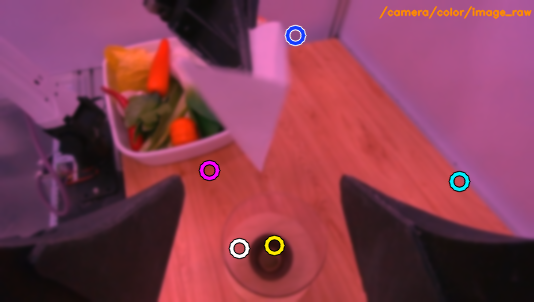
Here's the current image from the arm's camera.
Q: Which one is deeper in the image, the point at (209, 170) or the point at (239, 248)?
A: the point at (209, 170)
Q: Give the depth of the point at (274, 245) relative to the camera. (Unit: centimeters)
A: ~36.7 cm
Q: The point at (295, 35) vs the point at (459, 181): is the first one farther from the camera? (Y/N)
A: Y
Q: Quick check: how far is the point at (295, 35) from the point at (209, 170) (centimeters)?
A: ~57.4 cm
